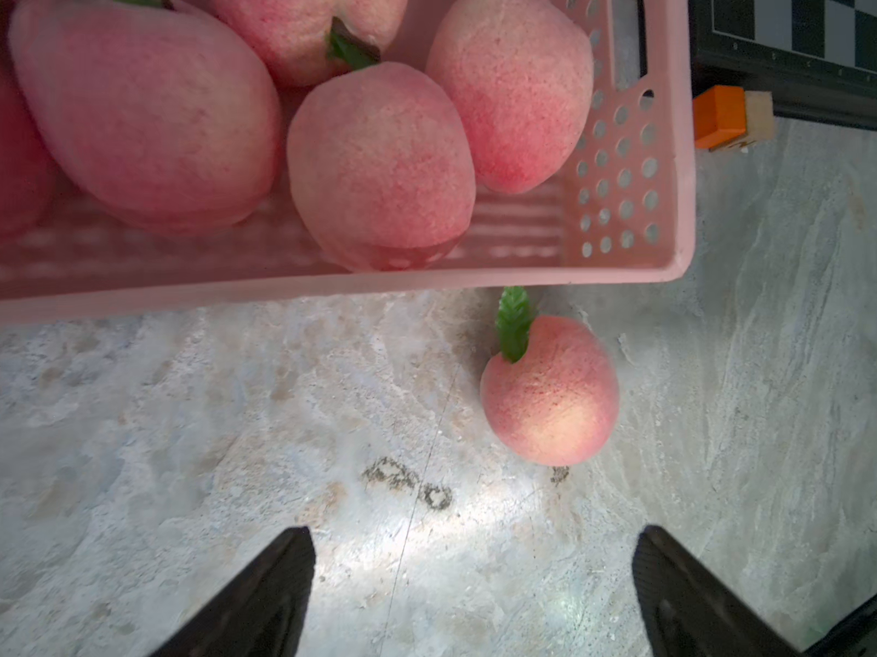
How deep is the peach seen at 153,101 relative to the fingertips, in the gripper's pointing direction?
2.6 inches
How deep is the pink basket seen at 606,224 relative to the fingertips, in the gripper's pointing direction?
5.9 inches
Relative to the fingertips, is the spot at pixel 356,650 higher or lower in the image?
lower
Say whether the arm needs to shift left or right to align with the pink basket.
right
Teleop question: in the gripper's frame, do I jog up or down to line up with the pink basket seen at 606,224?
up
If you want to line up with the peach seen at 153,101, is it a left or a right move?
left
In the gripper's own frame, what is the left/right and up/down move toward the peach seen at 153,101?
left: 3.7 inches / up: 3.8 inches
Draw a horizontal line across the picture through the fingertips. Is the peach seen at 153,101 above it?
yes
